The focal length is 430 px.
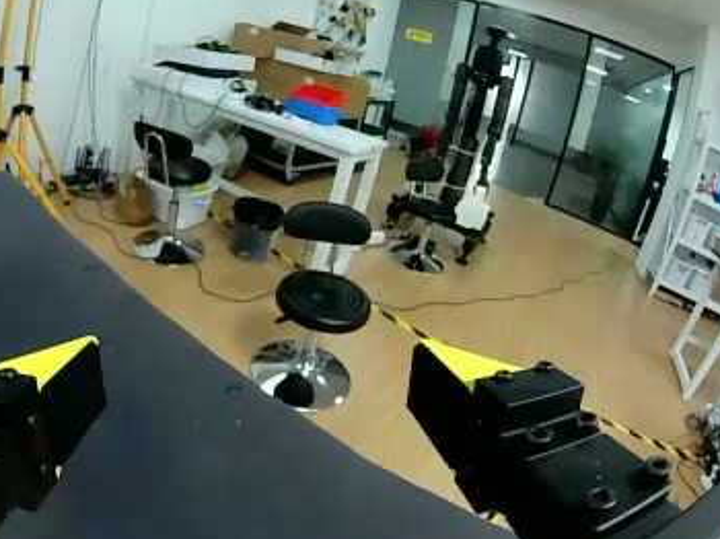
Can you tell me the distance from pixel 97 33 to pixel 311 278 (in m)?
1.97

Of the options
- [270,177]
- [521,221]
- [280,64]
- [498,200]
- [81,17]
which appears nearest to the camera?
[81,17]

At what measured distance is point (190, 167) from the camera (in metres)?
1.77

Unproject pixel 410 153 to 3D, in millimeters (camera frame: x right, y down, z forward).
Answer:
(641, -1382, 5139)

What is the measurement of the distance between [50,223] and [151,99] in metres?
2.29

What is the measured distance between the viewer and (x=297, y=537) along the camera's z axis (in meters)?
0.30

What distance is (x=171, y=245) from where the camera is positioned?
2.04 meters

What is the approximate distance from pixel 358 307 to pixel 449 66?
4.55 m

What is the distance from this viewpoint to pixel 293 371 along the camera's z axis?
1.51m

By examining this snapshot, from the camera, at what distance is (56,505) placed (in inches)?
9.46

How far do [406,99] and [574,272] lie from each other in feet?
10.80

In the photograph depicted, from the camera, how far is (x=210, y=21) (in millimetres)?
2603

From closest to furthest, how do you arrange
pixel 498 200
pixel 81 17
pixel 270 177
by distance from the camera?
pixel 81 17
pixel 270 177
pixel 498 200

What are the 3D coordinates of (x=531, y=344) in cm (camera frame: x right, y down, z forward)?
(89.3, 40.4, 209.6)

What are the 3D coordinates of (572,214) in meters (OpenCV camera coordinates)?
(2.624, -0.541, 4.816)

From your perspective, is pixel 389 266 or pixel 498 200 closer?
pixel 389 266

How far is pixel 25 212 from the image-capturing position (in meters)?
0.56

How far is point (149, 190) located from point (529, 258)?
8.896 ft

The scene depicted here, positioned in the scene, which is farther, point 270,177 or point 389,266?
point 270,177

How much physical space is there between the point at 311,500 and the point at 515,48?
5373mm

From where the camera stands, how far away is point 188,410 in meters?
0.38

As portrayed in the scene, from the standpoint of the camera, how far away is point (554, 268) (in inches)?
123.39

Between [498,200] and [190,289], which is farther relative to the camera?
[498,200]
